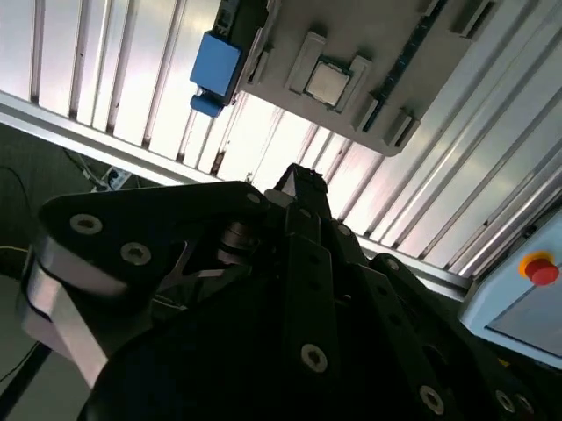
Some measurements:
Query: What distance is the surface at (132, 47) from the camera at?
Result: The surface at (132, 47) sits about 33.1cm away.
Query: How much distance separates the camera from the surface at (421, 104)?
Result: Looks like 33.7cm.
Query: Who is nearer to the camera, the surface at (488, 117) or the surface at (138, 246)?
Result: The nearer one is the surface at (138, 246).
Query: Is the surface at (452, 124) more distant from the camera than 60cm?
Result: No
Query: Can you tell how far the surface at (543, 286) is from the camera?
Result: Approximately 41.2cm.
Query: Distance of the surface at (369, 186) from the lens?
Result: 39.5cm from the camera.
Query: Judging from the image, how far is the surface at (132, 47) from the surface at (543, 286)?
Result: Close to 52.6cm.
